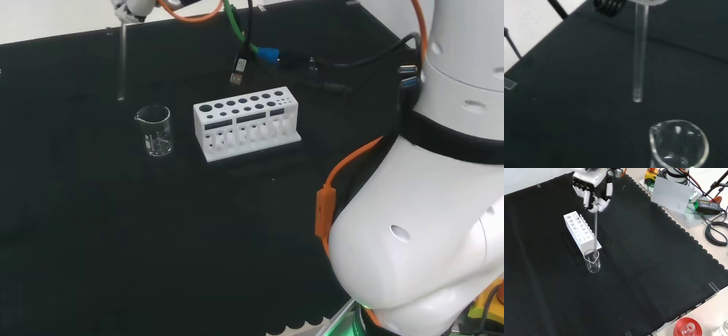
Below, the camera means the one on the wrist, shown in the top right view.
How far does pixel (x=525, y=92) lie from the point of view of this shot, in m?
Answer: 0.533 m.
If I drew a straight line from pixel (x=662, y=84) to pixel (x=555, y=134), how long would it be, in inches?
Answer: 8.4 in.
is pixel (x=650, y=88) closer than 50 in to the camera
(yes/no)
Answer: Yes.
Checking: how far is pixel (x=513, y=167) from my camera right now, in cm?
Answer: 44.0 cm.
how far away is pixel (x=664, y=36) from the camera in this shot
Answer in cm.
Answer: 61.0 cm.
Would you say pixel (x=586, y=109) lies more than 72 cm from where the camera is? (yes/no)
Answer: No.
